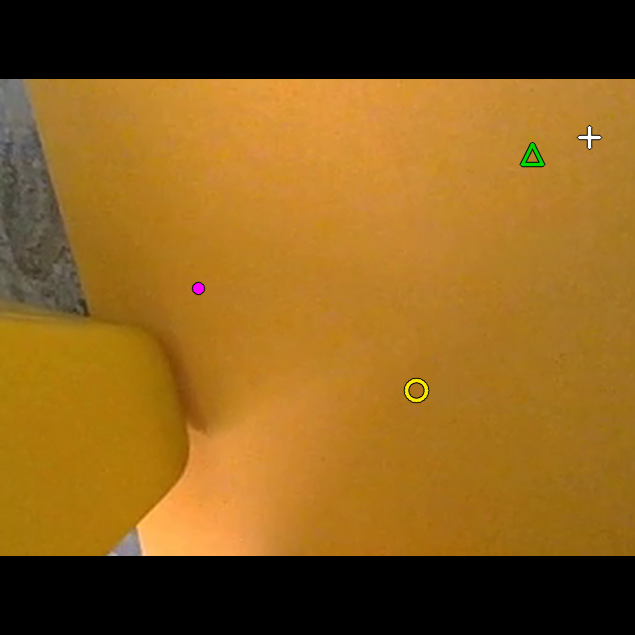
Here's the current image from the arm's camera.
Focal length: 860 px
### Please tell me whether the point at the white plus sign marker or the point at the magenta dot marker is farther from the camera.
the point at the magenta dot marker

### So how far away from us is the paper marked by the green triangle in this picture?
5.5 centimeters

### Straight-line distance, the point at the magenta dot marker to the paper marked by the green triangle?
3.5 centimeters

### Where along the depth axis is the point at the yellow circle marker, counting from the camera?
6.7 centimeters

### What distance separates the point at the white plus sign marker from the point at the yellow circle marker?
2.4 centimeters

